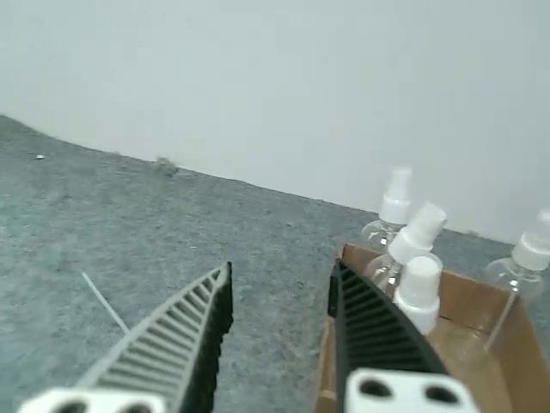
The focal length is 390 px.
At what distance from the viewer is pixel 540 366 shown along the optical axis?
28.0 cm

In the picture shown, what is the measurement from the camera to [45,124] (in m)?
0.519

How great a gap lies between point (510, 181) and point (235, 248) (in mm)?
336

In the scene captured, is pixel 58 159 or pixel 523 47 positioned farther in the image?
pixel 58 159

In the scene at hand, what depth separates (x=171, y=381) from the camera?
0.080 m

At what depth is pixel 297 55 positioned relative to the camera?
423 mm

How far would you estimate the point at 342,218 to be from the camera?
48.4 cm

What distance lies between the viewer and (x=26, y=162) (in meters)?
0.473

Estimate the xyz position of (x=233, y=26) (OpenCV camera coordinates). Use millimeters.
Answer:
(-43, -195, 417)

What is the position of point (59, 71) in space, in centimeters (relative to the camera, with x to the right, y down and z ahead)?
(-26.1, -16.6, 47.5)

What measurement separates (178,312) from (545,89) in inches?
18.02

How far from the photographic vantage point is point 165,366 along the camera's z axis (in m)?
0.084

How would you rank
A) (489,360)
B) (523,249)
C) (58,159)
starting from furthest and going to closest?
(58,159), (489,360), (523,249)

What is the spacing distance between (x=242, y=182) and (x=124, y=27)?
8.85 inches

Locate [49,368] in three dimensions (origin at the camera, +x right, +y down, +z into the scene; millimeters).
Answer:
(-155, 111, 268)

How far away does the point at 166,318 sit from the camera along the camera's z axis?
0.099 m

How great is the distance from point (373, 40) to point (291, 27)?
0.086m

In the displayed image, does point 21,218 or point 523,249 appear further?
point 21,218

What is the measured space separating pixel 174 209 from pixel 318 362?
235 millimetres

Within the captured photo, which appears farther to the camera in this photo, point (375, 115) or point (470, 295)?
point (375, 115)

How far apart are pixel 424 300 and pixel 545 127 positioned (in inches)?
13.67

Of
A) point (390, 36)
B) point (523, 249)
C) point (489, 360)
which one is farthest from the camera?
point (390, 36)

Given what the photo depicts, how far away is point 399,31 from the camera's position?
39.6 centimetres
